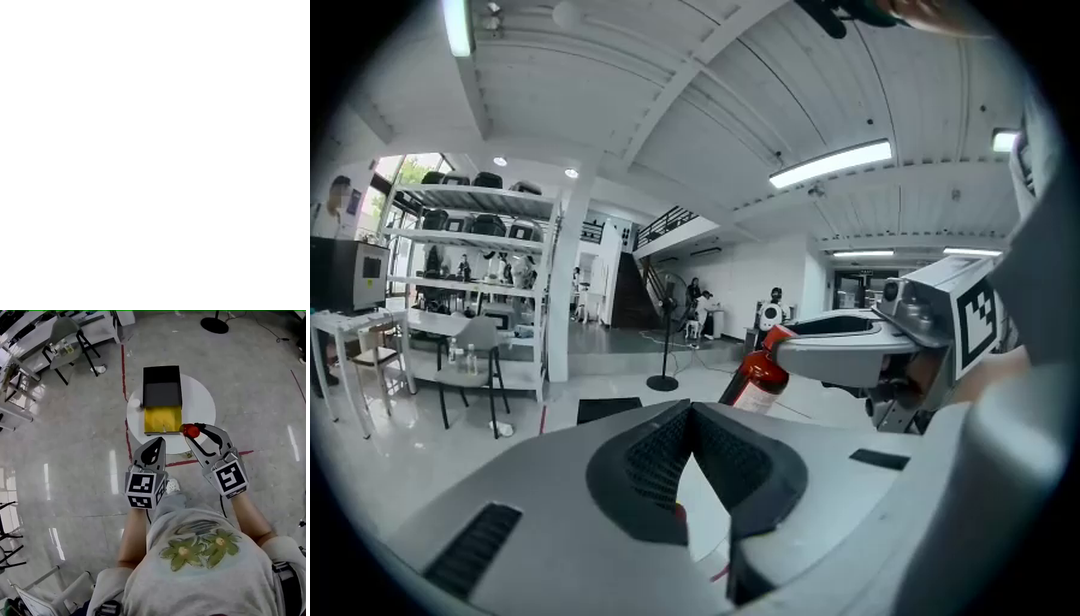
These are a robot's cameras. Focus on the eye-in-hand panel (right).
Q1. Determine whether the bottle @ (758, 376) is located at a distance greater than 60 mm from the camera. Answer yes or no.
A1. yes

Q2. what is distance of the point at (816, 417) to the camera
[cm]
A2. about 168.2 cm

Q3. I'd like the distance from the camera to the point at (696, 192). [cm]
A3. about 271.2 cm

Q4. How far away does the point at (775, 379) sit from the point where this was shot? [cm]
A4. about 14.1 cm

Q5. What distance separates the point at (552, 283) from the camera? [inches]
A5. about 67.2 in

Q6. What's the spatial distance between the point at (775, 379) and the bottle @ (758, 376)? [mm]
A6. about 15 mm

